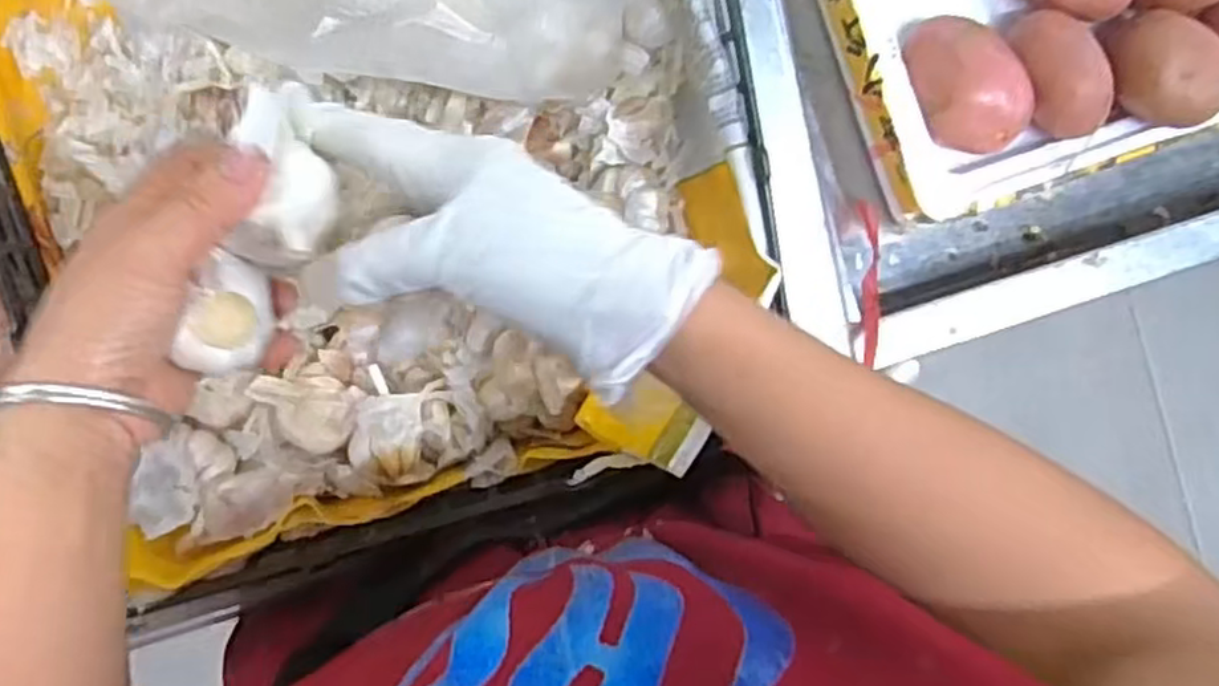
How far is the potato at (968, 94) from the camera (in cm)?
62.9
